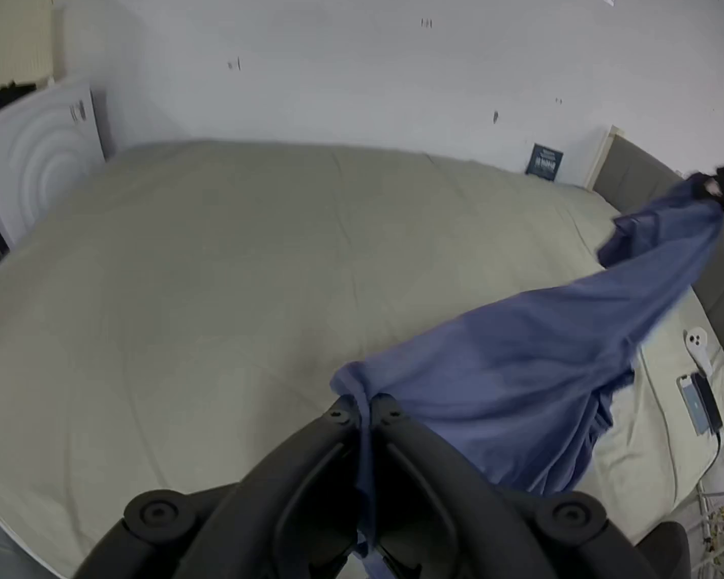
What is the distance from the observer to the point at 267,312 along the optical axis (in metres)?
0.387

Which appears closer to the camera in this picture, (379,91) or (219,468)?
(219,468)

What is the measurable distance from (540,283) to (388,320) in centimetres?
34.0

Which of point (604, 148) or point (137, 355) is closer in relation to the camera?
point (137, 355)

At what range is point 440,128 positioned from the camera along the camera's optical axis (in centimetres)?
96.1

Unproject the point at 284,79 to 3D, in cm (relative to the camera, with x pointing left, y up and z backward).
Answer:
(27.6, 73.0, -81.1)

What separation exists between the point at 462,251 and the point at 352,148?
0.577 metres

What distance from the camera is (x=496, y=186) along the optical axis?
82.0 centimetres

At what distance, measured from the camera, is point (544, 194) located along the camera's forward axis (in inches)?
33.51

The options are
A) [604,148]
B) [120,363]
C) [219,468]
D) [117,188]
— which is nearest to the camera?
[219,468]

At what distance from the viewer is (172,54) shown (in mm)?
671

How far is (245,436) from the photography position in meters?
0.271

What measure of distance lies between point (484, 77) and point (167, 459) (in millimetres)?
1302

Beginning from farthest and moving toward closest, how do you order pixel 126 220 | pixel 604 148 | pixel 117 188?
pixel 604 148
pixel 117 188
pixel 126 220

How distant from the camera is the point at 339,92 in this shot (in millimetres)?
859

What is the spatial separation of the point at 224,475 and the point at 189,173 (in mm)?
732

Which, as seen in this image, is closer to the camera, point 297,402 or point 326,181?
point 297,402

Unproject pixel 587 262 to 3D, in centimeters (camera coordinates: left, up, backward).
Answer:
(-57.4, 6.1, -58.7)

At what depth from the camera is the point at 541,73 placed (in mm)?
766

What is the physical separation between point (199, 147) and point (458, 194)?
0.839m

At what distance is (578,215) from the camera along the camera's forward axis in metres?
0.774

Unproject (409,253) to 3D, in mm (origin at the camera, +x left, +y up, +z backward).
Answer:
(-86, 65, -516)

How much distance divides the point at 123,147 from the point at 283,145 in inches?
32.77
